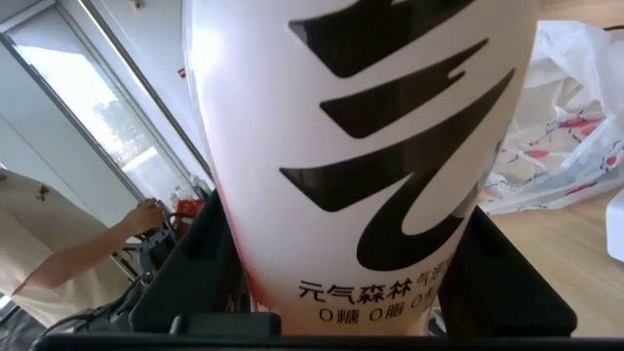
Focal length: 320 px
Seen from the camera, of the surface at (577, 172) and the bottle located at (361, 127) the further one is the surface at (577, 172).
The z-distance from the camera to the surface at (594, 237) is 29.6 cm.
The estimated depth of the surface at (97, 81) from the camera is 315.3 cm.
